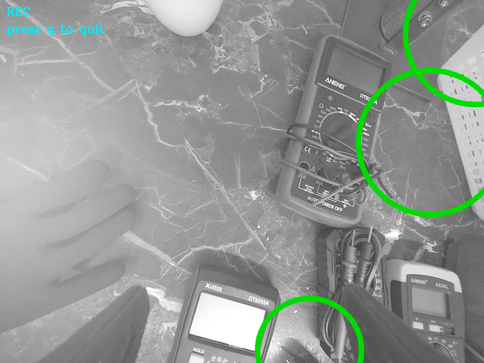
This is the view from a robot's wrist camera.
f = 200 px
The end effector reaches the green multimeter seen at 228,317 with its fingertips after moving 1.4 cm left, 9.6 cm down and 4.8 cm forward.
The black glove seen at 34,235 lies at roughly 16.3 cm from the camera.
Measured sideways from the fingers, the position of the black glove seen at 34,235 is 16.9 cm left.
